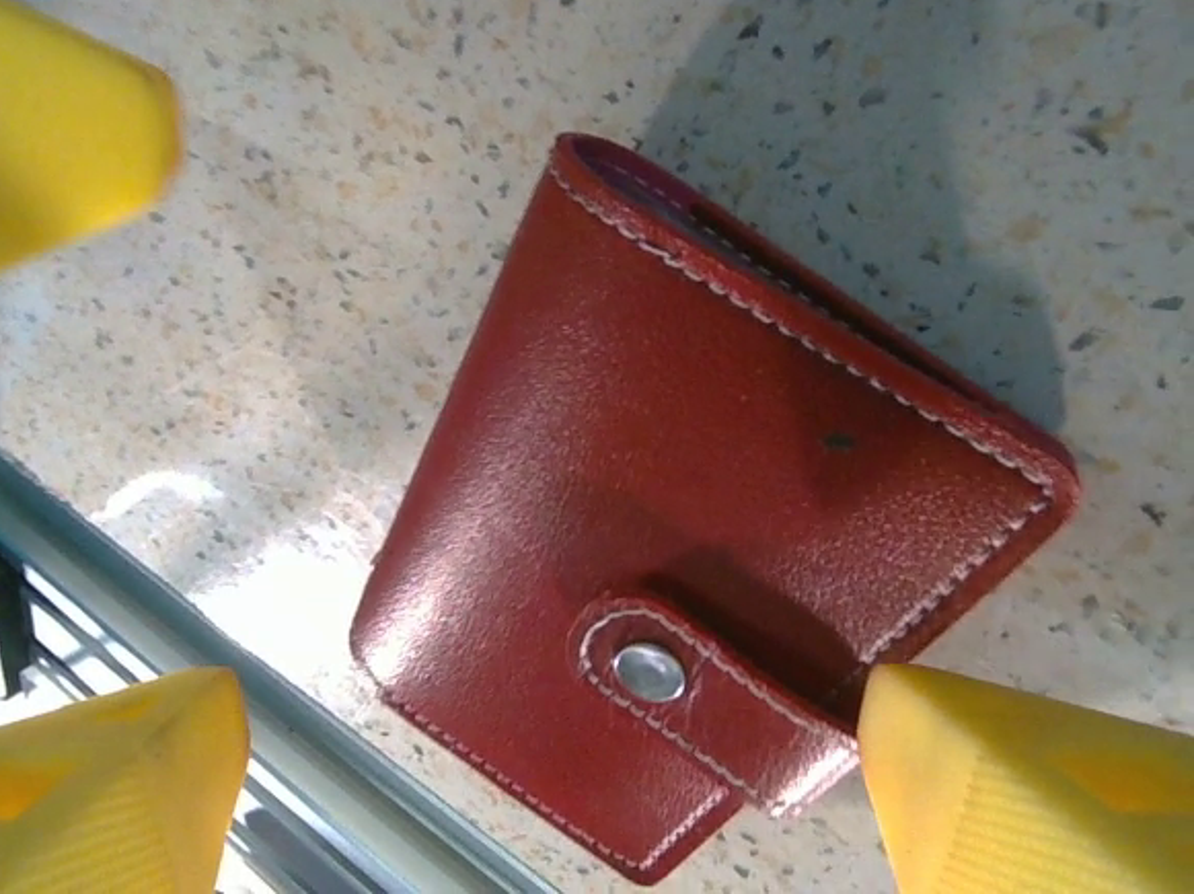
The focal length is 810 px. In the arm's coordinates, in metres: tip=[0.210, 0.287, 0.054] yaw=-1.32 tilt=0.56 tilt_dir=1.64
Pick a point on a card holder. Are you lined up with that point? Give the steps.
Card holder: at (703, 494)
Where the gripper would land: (628, 618)
Offset right in the image ≈ 0.008 m
Offset up in the image ≈ 0.020 m
Image right, in the arm's axes = (cos(yaw), sin(yaw)) = (cos(-1.32), sin(-1.32)) = (0.248, -0.969)
Image up, in the arm's axes = (-sin(yaw), cos(yaw)) = (0.969, 0.248)
Move = offset right × image right + offset up × image up = 0.008 × (0.248, -0.969) + 0.020 × (0.969, 0.248) = (0.021, -0.003) m
Target = tip + move = (0.210, 0.287) + (0.021, -0.003) = (0.231, 0.284) m
Length of the move = √(0.021² + (-0.003)²) = 0.021 m
Lined up (within 0.02 m)? 0.021 ≥ 0.02, so no
